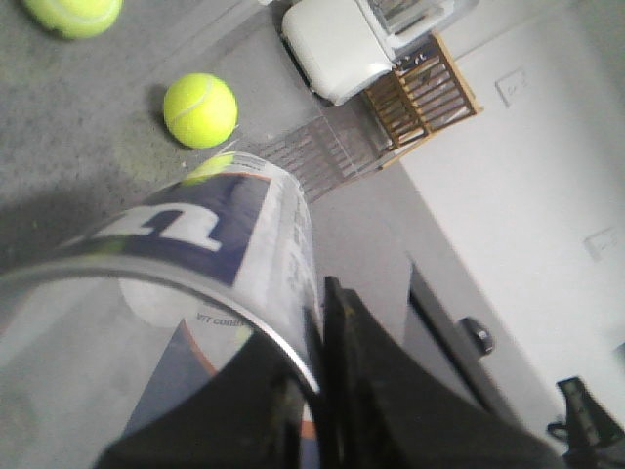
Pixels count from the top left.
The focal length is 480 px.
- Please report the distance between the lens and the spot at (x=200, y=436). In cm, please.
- 6.2 cm
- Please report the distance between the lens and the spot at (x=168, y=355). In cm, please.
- 16.2 cm
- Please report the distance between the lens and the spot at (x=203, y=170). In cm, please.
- 19.2 cm
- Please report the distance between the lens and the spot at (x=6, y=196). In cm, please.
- 26.6 cm
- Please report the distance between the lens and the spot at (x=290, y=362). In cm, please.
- 8.7 cm
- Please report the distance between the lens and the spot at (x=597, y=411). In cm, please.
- 39.0 cm
